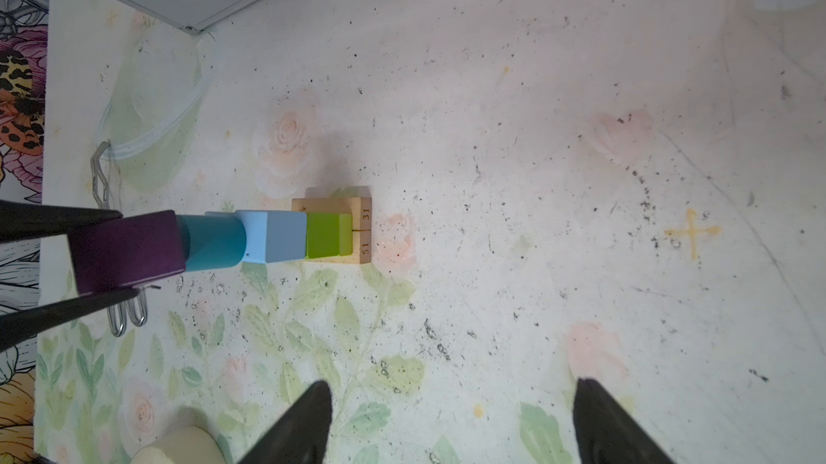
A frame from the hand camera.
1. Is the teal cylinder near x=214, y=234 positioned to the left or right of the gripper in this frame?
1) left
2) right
1)
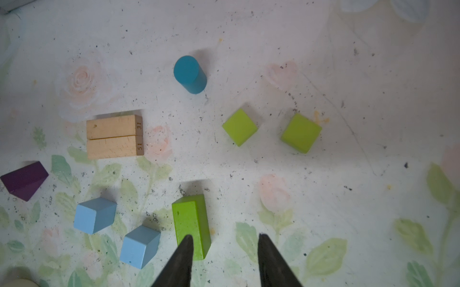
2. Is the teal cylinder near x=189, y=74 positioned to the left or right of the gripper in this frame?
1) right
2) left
2)
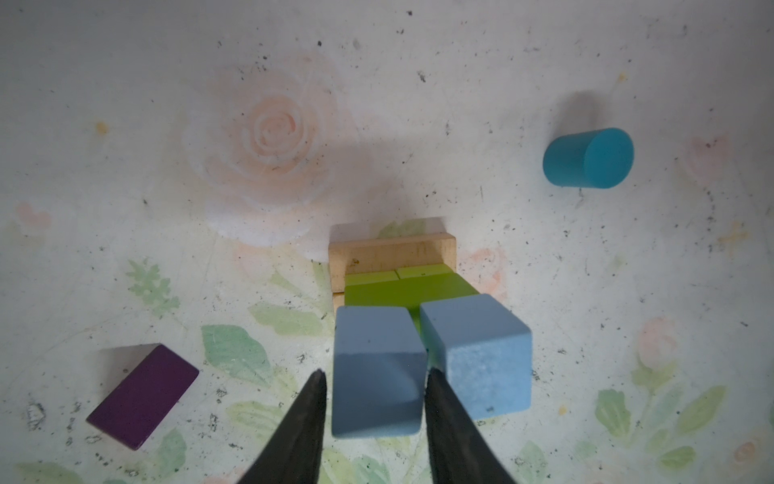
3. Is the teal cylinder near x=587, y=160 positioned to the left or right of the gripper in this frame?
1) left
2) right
2)
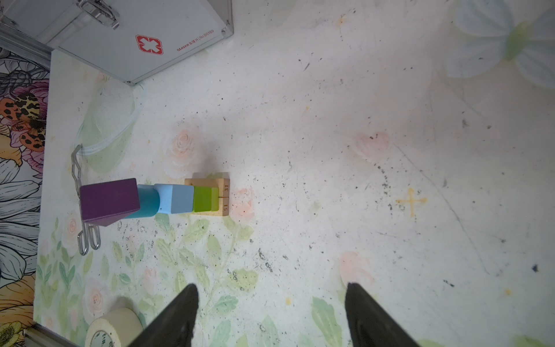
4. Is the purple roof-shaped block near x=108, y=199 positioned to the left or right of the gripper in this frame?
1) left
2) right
1)
